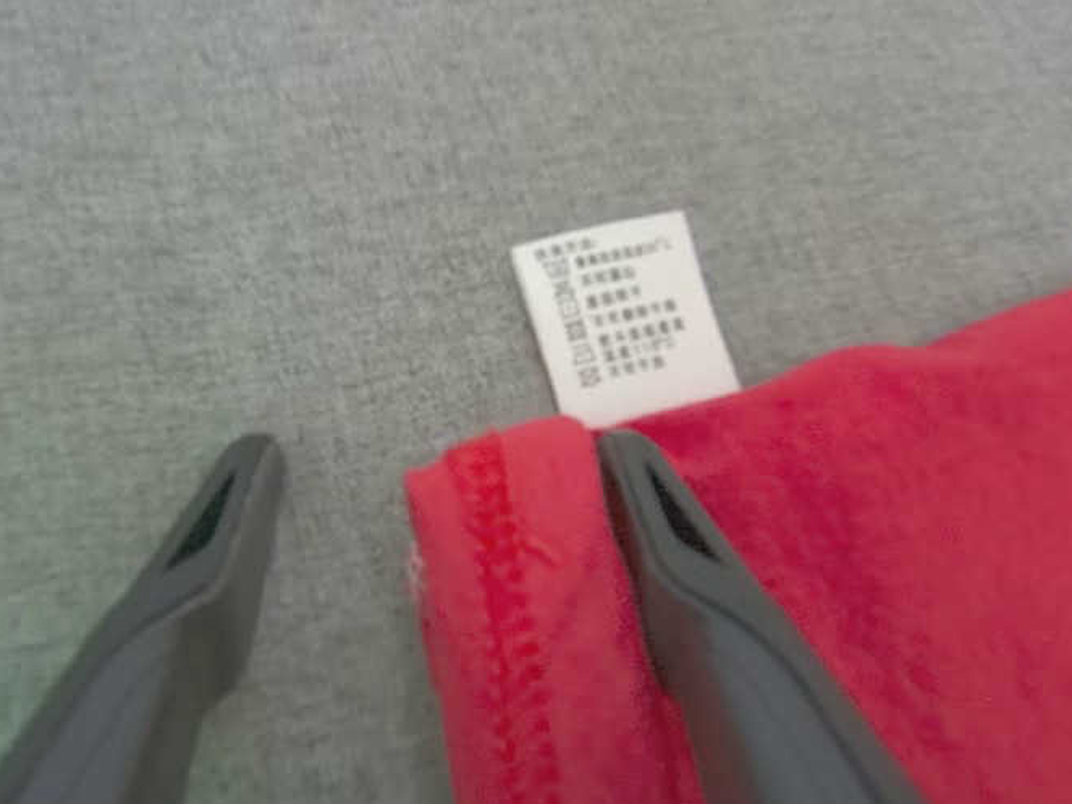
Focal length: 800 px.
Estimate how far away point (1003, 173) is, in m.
0.132
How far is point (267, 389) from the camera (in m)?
0.097
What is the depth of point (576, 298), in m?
0.108
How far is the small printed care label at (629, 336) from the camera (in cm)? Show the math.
True size: about 2.8 cm
Edge pixels: (599, 225), (651, 414)
Size in the image = sqrt((651 - 599)^2 + (414 - 225)^2) = 196 px
Depth = focal length * true size / size in the image = 800 * 2.8 / 196 = 11.4 cm
